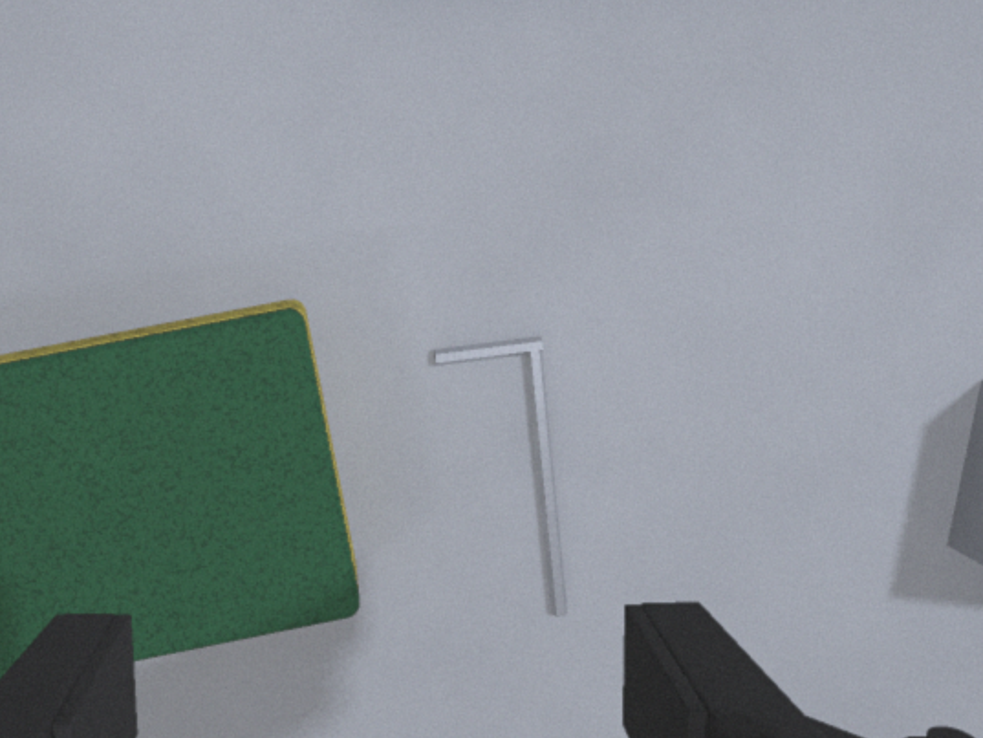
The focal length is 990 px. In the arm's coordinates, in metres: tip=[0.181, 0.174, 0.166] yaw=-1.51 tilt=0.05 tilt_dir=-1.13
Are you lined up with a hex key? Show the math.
Hex key: at (540, 444)
Where the gripper would land: (356, 486)
Error right in the image ≈ 0.042 m
Error up in the image ≈ 0.009 m
Image right, in the arm's axes = (cos(yaw), sin(yaw)) = (cos(-1.51), sin(-1.51)) = (0.061, -0.998)
Image up, in the arm's axes = (-sin(yaw), cos(yaw)) = (0.998, 0.061)
Move = error right × image right + error up × image up = 0.042 × (0.061, -0.998) + 0.009 × (0.998, 0.061) = (0.012, -0.041) m
Goal = tip + move = (0.181, 0.174) + (0.012, -0.041) = (0.193, 0.133) m
Distance to move = √(0.012² + (-0.041)²) = 0.043 m
Lined up (within 0.02 m)? 0.043 ≥ 0.02, so no
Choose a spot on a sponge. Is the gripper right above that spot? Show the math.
Sponge: at (85, 499)
Where the gripper would land: (356, 486)
Error right in the image ≈ -0.056 m
Error up in the image ≈ 0.006 m
Image right, in the arm's axes = (cos(yaw), sin(yaw)) = (cos(-1.51), sin(-1.51)) = (0.061, -0.998)
Image up, in the arm's axes = (-sin(yaw), cos(yaw)) = (0.998, 0.061)
Move = error right × image right + error up × image up = -0.056 × (0.061, -0.998) + 0.006 × (0.998, 0.061) = (0.003, 0.056) m
Goal = tip + move = (0.181, 0.174) + (0.003, 0.056) = (0.184, 0.230) m
Distance to move = √(0.003² + 0.056²) = 0.056 m
Lined up (within 0.02 m)? 0.056 ≥ 0.02, so no
